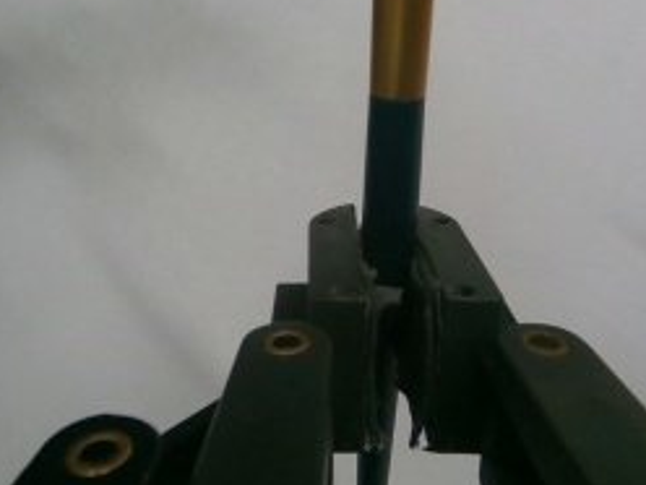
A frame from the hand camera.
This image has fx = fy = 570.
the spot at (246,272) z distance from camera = 24.3 cm
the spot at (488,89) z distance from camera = 28.5 cm
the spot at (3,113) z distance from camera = 30.8 cm
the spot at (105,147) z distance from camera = 28.8 cm
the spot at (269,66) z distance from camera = 30.8 cm
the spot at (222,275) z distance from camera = 24.3 cm
